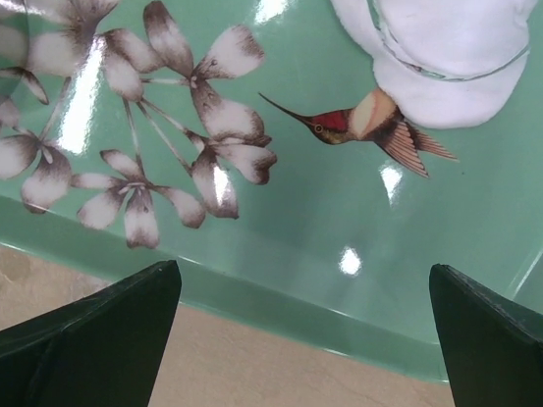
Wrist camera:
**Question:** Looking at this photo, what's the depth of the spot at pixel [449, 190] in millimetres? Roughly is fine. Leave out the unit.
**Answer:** 176

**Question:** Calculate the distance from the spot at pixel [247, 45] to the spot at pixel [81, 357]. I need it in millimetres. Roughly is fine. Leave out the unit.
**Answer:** 116

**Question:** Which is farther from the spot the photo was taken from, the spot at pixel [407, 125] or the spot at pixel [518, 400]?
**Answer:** spot at pixel [407, 125]

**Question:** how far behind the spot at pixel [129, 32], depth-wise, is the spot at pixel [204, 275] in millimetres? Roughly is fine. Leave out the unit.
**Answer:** 30

